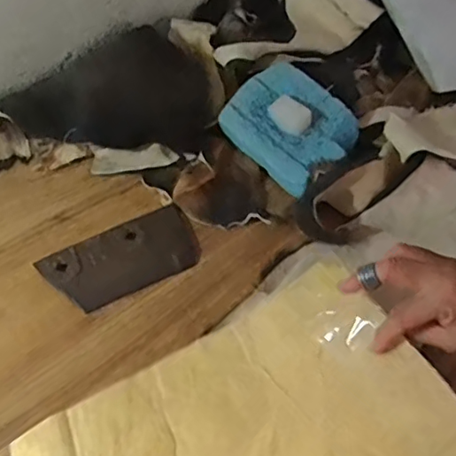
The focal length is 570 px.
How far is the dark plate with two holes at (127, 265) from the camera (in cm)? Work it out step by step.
Endpoints: (52, 286), (192, 226)
True size ≈ 17.5 cm
Size in the image = √((192 − 52)² + (286 − 226)²) = 152 px
Distance = focal length × true size / size in the image = 570 × 17.5 / 152 = 65.6 cm
